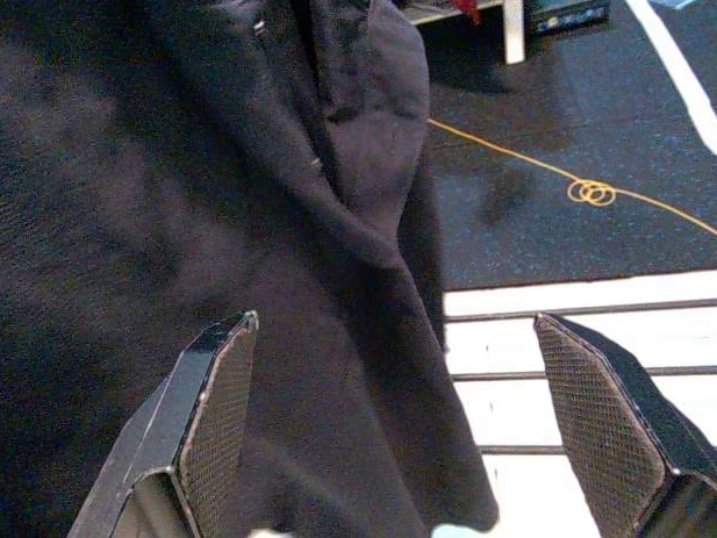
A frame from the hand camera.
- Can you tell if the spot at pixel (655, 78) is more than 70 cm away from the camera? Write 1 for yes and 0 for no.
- 1
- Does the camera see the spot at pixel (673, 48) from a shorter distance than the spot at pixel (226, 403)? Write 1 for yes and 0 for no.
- 0
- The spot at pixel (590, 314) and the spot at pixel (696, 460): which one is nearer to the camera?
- the spot at pixel (696, 460)
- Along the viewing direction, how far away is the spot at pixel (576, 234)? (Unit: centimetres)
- about 91.5 cm
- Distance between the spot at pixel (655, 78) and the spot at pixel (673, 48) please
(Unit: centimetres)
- about 11.8 cm
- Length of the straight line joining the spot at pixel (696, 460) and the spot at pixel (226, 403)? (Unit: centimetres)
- about 7.4 cm
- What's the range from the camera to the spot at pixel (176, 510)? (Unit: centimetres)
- about 6.9 cm
